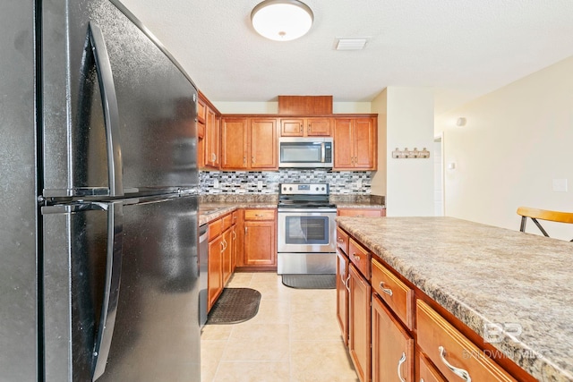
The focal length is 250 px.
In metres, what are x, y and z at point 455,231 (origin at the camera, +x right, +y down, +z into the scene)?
(0.89, 0.21, 1.34)

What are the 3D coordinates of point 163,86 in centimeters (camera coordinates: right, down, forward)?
(-42, -35, 86)

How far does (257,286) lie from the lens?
2.88 metres

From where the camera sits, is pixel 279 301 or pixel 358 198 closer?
pixel 279 301

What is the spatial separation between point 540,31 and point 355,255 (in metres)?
2.44

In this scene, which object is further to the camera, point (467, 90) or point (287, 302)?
point (467, 90)

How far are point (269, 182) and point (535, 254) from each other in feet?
10.5

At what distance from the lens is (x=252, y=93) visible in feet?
11.3

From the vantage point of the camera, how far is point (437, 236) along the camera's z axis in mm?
1206

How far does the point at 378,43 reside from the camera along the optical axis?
2.21 meters

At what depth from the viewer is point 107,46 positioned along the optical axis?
23.2 inches

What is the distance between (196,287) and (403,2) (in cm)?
216

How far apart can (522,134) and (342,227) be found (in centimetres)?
284

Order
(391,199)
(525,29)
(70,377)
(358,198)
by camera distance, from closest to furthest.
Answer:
(70,377) → (525,29) → (391,199) → (358,198)

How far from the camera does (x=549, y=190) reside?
2693 millimetres

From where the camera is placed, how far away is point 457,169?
4.23 m

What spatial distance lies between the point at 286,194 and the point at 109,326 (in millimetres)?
3216

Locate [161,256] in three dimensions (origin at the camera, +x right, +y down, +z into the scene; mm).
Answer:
(-417, 218, 850)

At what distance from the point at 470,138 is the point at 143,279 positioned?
463 cm

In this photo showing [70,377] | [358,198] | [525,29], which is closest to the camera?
[70,377]

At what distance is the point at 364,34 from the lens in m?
2.08

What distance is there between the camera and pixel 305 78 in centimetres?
295

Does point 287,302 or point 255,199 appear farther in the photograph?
point 255,199
